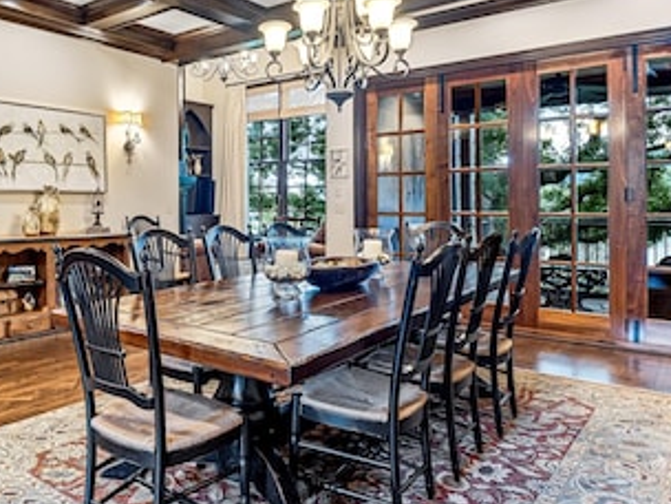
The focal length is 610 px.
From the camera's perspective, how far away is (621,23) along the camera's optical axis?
4994 mm

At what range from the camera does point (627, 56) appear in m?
5.02

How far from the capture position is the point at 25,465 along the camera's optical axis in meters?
2.51

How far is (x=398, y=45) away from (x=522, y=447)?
6.95 ft

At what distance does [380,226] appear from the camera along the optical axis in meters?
6.15

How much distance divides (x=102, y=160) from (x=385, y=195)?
2759 millimetres

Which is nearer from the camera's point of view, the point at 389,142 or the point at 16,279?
the point at 16,279

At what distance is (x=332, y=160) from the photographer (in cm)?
633

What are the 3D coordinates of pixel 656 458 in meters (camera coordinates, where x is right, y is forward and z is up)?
(1.35, 3.07, -0.89)

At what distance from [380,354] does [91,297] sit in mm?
1665

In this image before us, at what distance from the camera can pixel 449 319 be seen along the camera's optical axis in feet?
8.37

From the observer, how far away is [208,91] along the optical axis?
8127 mm

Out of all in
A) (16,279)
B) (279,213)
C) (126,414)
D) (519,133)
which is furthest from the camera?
(279,213)

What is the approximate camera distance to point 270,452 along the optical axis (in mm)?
2189

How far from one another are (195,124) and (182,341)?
6752 mm

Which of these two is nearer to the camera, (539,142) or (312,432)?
(312,432)

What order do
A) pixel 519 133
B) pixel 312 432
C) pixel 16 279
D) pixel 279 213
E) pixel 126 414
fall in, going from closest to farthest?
pixel 126 414
pixel 312 432
pixel 16 279
pixel 519 133
pixel 279 213

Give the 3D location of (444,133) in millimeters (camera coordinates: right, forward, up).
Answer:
(919, 5708, 1082)

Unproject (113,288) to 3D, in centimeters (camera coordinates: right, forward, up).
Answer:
(-69, 179, -11)

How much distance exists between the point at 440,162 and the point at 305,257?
2.94 meters

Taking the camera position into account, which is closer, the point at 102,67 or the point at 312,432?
the point at 312,432

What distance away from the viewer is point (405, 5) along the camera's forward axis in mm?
4973

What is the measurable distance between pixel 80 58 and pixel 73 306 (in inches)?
166
